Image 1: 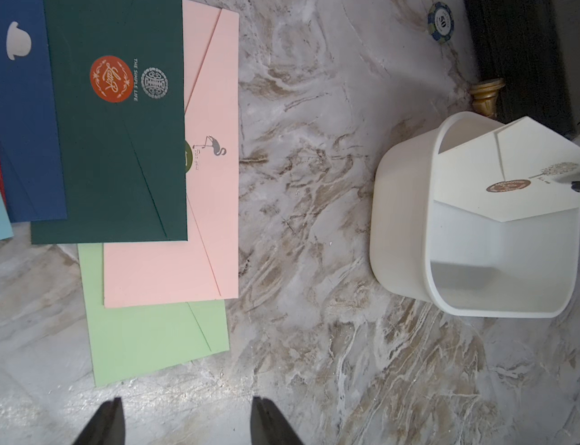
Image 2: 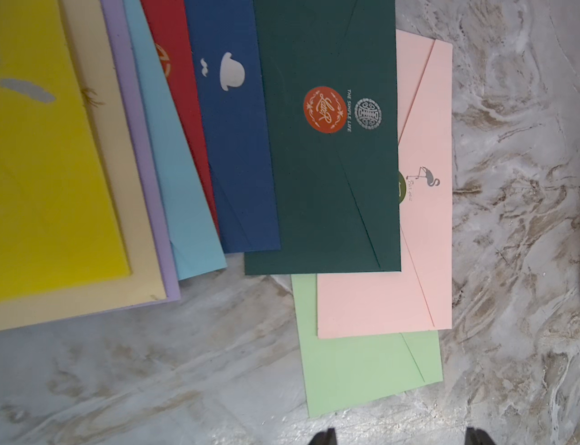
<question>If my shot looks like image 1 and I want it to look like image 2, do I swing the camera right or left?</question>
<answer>left</answer>
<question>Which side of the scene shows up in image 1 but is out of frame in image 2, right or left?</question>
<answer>right</answer>
